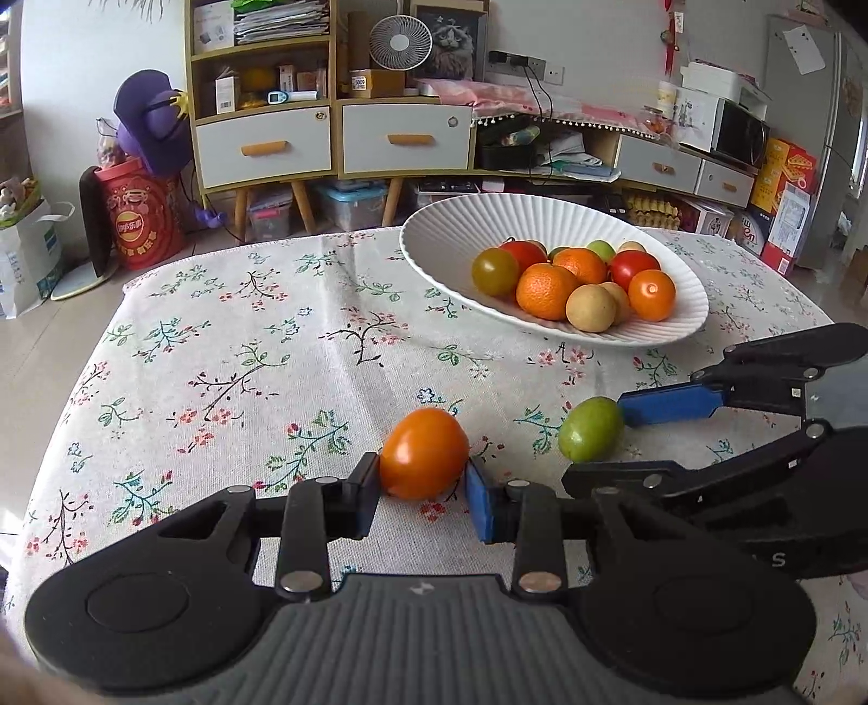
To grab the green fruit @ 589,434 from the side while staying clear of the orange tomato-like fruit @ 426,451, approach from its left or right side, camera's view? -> right
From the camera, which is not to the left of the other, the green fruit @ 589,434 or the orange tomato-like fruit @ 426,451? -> the green fruit
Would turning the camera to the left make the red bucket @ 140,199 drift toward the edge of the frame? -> no
